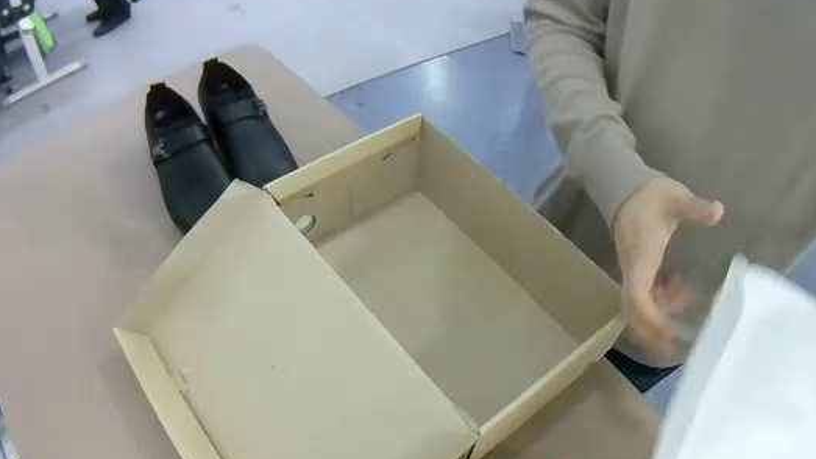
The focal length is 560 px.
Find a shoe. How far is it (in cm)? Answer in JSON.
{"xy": [251, 145], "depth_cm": 67.9}
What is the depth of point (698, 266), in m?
0.557
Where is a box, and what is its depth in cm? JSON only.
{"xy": [359, 322], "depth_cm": 47.4}
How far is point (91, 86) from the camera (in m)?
2.294
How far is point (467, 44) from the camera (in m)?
2.598
